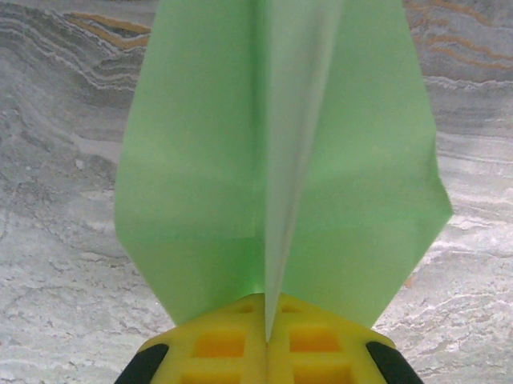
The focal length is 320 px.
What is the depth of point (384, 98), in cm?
9.2
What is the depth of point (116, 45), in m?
0.08
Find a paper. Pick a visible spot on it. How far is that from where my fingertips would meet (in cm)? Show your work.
Where the fingertips would meet: at (264, 310), depth: about 9.3 cm
Paper: at (259, 170), depth: about 9.3 cm
Forward = object depth - fingertip depth = 9.3 - 9.3 = 0.0 cm
Right of the fingertips: about -0.2 cm
Down from the fingertips: about -4.2 cm
Straight-line distance = sqrt(forward^2 + right^2 + down^2) = sqrt(0.0^2 + (-0.2)^2 + (-4.2)^2) = 4.2 cm
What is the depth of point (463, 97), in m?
0.10
